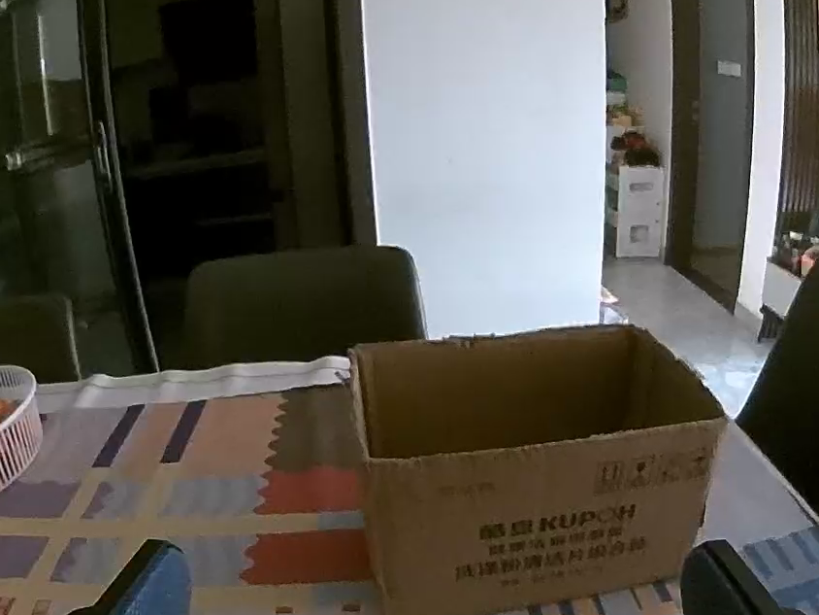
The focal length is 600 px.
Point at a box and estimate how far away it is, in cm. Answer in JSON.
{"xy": [531, 466], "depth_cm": 33.3}
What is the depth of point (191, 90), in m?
1.476
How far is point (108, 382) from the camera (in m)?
0.768
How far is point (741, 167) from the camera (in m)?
2.862
